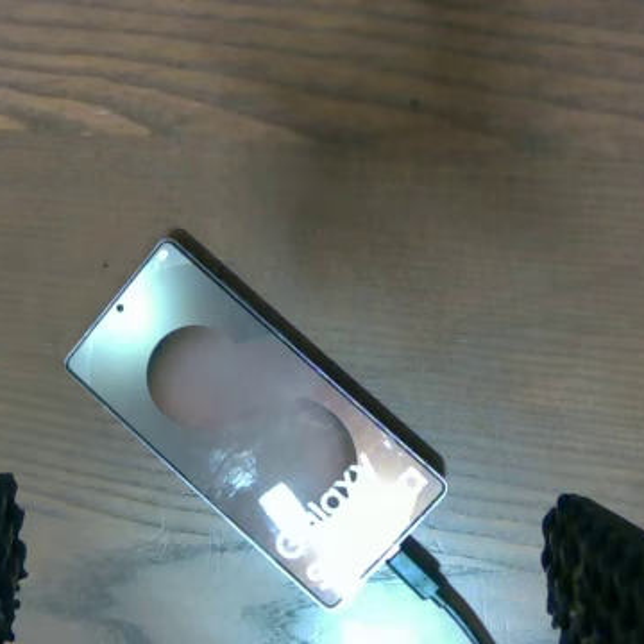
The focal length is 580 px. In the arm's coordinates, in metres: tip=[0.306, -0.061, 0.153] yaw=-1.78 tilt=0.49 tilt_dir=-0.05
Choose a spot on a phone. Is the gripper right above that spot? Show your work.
Phone: at (288, 455)
Going straight down, the gripper lands at: (327, 411)
Gap right in the picture ≈ -0.016 m
Gap up in the picture ≈ -0.019 m
Picture right, in the arm's axes = (cos(yaw), sin(yaw)) = (cos(-1.78), sin(-1.78)) = (-0.208, -0.978)
Picture up, in the arm's axes = (-sin(yaw), cos(yaw)) = (0.978, -0.208)
Move = gap right × picture right + gap up × picture up = -0.016 × (-0.208, -0.978) + (-0.019) × (0.978, -0.208) = (-0.015, 0.020) m
Goal = tip + move = (0.306, -0.061) + (-0.015, 0.020) = (0.291, -0.041) m
Length of the move = √((-0.015)² + 0.020²) = 0.025 m
Lined up (within 0.02 m)? 0.025 ≥ 0.02, so no
